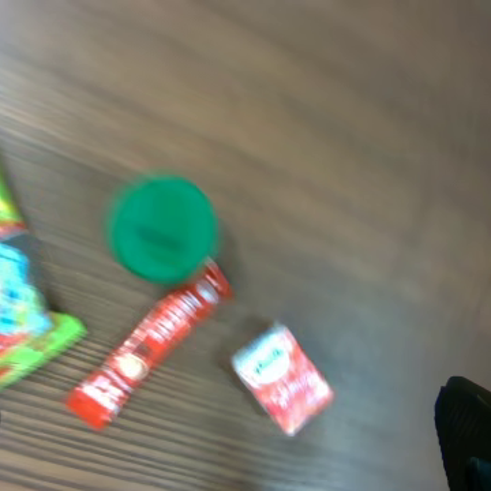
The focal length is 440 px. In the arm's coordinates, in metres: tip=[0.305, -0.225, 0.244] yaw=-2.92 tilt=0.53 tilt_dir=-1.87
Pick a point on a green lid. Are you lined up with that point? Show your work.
Green lid: at (161, 218)
Going straight down, the gripper lands at: (122, 289)
Offset right in the image ≈ 0.017 m
Offset up in the image ≈ 0.051 m
Image right, in the arm's axes = (cos(yaw), sin(yaw)) = (cos(-2.92), sin(-2.92)) = (-0.976, -0.220)
Image up, in the arm's axes = (-sin(yaw), cos(yaw)) = (0.220, -0.976)
Move = offset right × image right + offset up × image up = 0.017 × (-0.976, -0.220) + 0.051 × (0.220, -0.976) = (-0.005, -0.054) m
Target = tip + move = (0.305, -0.225) + (-0.005, -0.054) = (0.300, -0.279) m
Distance to move = √((-0.005)² + (-0.054)²) = 0.054 m
Lined up (within 0.02 m)? 0.054 ≥ 0.02, so no
